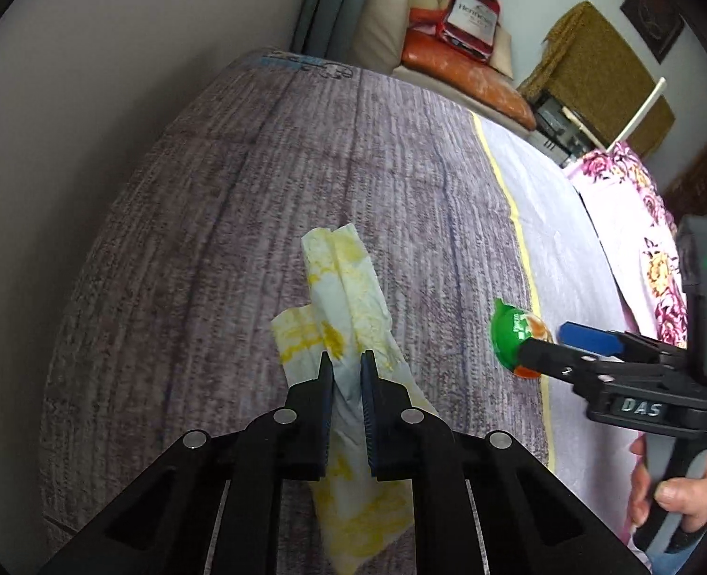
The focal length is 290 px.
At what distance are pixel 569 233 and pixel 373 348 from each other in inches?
13.55

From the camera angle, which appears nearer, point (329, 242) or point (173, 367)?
point (173, 367)

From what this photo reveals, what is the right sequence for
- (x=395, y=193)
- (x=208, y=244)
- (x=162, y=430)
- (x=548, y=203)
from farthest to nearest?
(x=548, y=203), (x=395, y=193), (x=208, y=244), (x=162, y=430)

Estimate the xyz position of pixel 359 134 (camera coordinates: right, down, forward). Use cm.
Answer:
(0.7, -13.9, 23.8)

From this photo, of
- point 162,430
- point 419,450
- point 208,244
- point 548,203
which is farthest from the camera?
point 548,203

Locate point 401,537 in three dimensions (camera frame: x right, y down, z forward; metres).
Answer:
(0.025, 0.124, 0.103)

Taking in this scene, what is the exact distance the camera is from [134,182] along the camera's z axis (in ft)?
0.501

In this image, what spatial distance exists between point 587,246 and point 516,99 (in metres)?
0.992

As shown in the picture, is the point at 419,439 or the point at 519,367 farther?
the point at 519,367

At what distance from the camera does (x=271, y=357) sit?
0.456ft

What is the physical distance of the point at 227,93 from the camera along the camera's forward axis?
0.722 ft

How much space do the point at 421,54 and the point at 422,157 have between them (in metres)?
0.909

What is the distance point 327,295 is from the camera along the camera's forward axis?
0.141 meters

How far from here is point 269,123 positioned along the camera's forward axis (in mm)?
212

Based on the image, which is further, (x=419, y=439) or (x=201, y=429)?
(x=201, y=429)

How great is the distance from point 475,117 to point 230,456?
1.521 feet

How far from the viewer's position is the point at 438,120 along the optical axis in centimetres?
30.8

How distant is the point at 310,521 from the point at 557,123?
201.2 centimetres

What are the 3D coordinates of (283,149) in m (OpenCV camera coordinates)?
(-0.054, -0.107, 0.202)

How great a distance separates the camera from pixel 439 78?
0.819 m

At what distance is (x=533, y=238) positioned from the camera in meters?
0.256

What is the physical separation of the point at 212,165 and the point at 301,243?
9.7cm

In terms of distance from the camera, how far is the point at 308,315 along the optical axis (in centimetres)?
14.3
